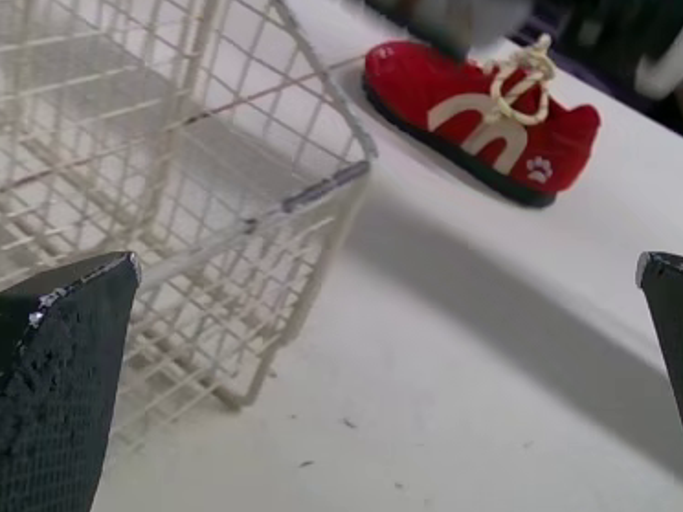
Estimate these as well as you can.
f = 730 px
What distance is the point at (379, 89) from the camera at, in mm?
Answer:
Around 438 mm.
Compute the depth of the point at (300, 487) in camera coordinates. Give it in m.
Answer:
Depth: 0.219 m.
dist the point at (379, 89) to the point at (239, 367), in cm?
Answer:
Roughly 24.8 cm.
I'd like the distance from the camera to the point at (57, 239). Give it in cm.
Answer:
It's about 25.5 cm away.
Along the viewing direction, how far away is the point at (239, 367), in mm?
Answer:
Somewhere near 239 mm.
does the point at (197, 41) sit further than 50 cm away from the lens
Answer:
no
